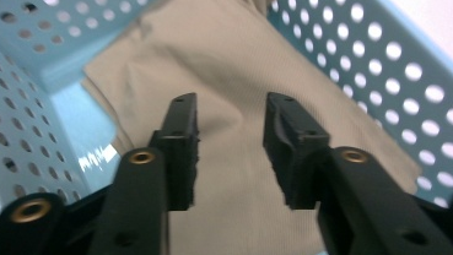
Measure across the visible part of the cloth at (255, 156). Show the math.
Actual span ≈ 21.9 cm
Edge pixels: (157, 2), (316, 251)
Span in the image = √((316 − 157)² + (251 − 2)²) = 295 px
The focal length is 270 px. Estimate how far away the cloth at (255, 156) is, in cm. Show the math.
Depth = focal length × actual span ÷ span in the image = 270 × 21.9 ÷ 295 = 20.0 cm
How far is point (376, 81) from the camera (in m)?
0.164
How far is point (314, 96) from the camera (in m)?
0.187
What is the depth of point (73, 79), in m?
0.216
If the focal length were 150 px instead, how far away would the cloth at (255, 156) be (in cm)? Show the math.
Depth = focal length × actual span ÷ span in the image = 150 × 21.9 ÷ 295 = 11.1 cm
